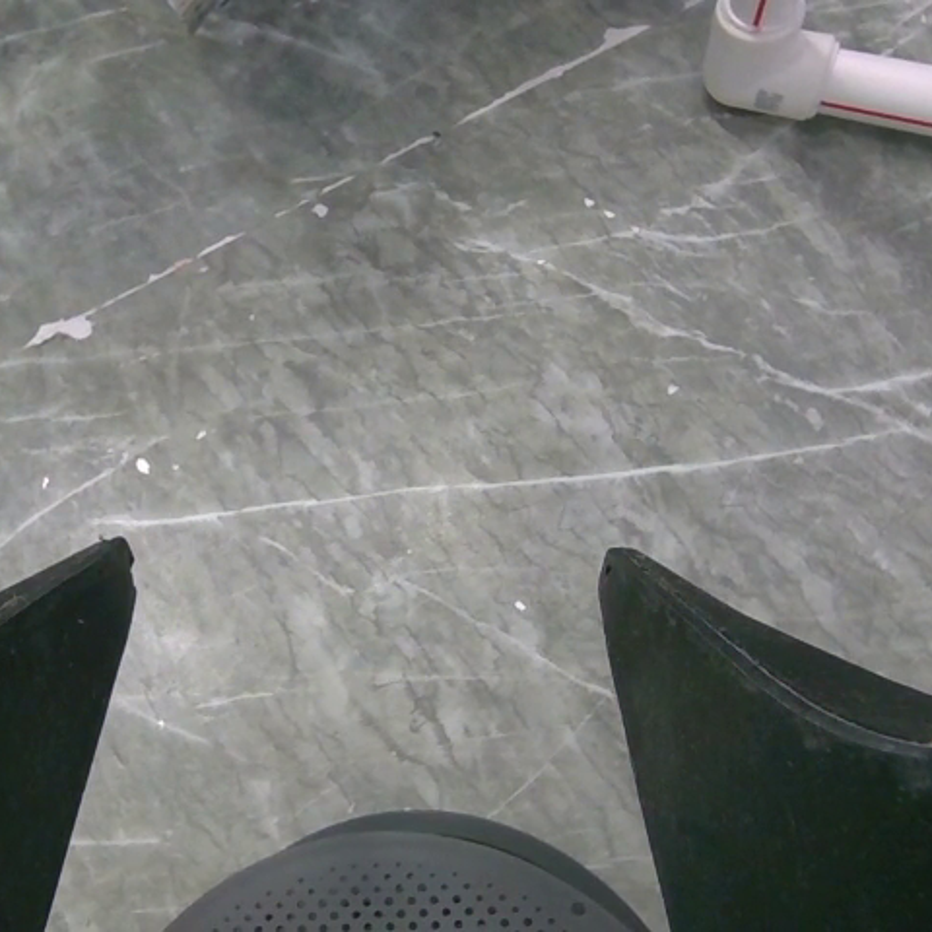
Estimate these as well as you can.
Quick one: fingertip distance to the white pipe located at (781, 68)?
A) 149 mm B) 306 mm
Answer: B
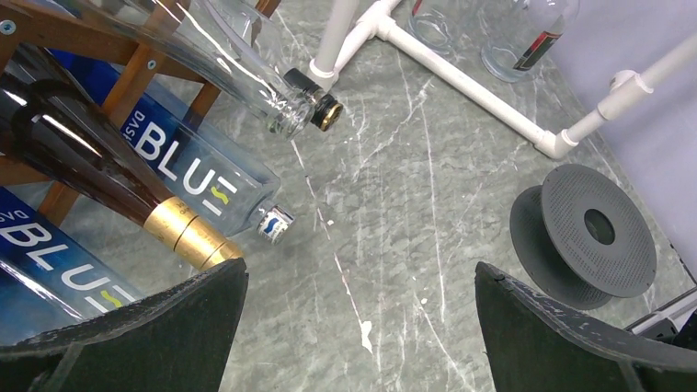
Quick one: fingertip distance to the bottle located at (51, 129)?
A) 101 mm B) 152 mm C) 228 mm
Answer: C
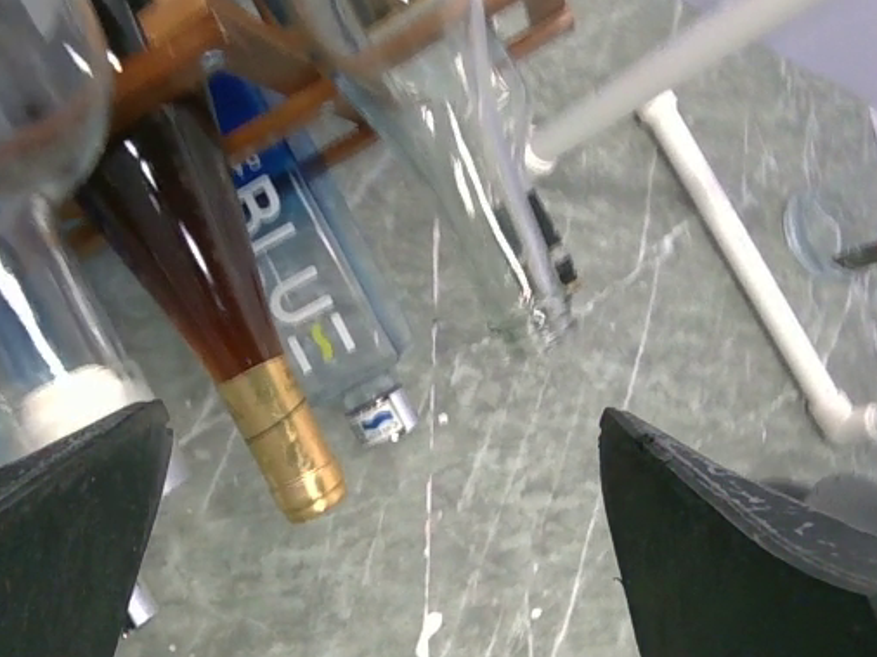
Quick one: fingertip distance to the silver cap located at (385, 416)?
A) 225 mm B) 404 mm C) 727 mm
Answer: A
